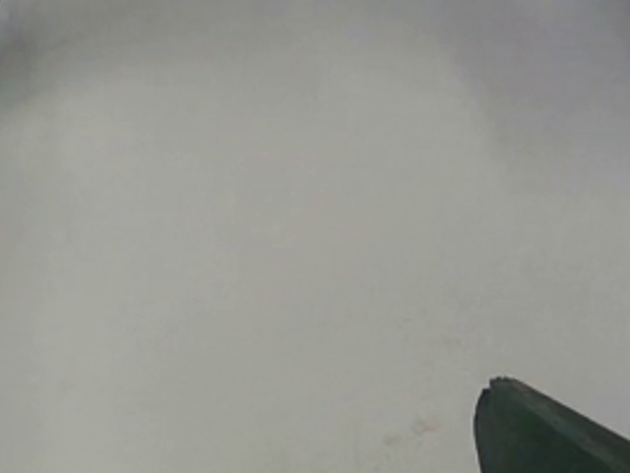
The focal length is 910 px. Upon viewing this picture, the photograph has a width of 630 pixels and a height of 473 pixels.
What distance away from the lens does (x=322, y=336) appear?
1.365ft

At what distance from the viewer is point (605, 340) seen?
380 millimetres

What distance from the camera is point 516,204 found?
0.43m

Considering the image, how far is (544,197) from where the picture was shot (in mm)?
429

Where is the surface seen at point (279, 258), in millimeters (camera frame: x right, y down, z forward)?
(-18, 11, 448)

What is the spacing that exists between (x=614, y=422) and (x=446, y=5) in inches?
10.24

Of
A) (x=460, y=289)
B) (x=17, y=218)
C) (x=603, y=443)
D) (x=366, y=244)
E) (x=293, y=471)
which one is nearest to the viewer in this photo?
(x=603, y=443)

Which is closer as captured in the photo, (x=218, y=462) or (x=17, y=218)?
(x=218, y=462)

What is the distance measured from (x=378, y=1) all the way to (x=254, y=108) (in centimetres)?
9.8

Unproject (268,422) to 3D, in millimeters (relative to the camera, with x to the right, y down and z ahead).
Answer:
(-21, 82, 397)

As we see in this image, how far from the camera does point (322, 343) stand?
1.357 ft

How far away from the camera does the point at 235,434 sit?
0.40m

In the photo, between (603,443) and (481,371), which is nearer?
(603,443)

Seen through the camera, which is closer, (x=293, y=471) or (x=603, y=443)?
(x=603, y=443)

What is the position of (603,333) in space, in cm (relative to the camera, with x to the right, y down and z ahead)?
(11.6, 4.0, 38.2)

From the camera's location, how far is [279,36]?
21.42 inches

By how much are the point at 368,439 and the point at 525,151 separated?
16.1 cm

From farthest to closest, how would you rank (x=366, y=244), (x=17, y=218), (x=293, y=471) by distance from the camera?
(x=17, y=218), (x=366, y=244), (x=293, y=471)

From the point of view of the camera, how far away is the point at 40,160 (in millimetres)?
539

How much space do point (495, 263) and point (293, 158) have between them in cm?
12.6

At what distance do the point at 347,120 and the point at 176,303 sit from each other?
0.13 metres

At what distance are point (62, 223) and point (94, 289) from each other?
0.06m

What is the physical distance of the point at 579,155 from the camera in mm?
437
